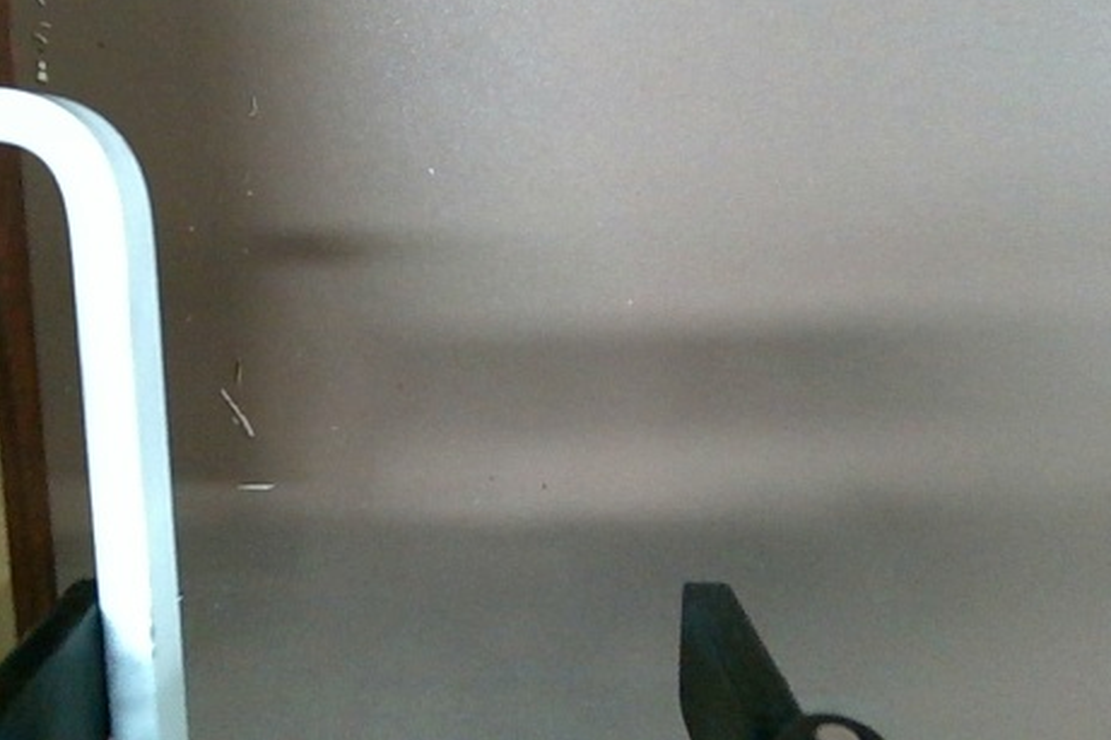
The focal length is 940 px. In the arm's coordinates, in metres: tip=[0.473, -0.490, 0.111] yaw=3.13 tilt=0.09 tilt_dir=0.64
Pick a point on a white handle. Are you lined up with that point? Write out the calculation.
White handle: at (92, 162)
Where the gripper would land: (462, 402)
Offset right in the image ≈ -0.039 m
Offset up in the image ≈ 0.080 m
Image right, in the arm's axes = (cos(yaw), sin(yaw)) = (cos(3.13), sin(3.13)) = (-1.000, 0.012)
Image up, in the arm's axes = (-sin(yaw), cos(yaw)) = (-0.012, -1.000)
Move = offset right · image right + offset up · image up = -0.039 · (-1.000, 0.012) + 0.080 · (-0.012, -1.000) = (0.038, -0.080) m
Target = tip + move = (0.473, -0.490) + (0.038, -0.080) = (0.511, -0.570) m
Distance to move = √(0.038² + (-0.080)²) = 0.089 m
Lined up (within 0.02 m)? 0.089 ≥ 0.02, so no
